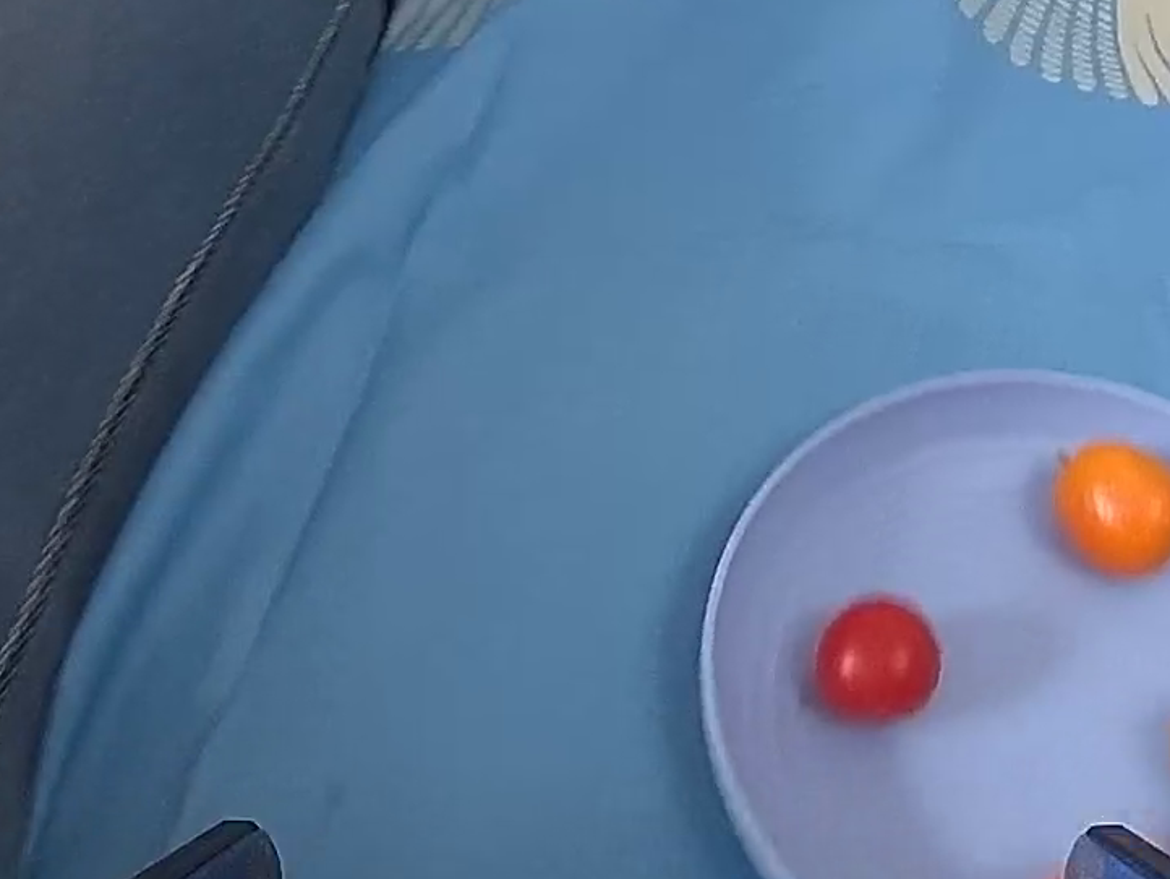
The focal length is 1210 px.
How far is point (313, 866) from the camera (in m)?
0.274
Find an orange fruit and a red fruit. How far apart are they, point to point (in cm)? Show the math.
Orange fruit: pixel (1123, 503), depth ≈ 30.8 cm
Red fruit: pixel (872, 657), depth ≈ 28.6 cm
Gap across the image ≈ 8.2 cm
Depth gap = 30.8 − 28.6 = 2.2 cm
Total distance = √(gap across the image² + depth gap²) = √(8.2² + 2.2²) = 8.5 cm
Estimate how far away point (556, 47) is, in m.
0.443
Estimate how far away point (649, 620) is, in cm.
31.4
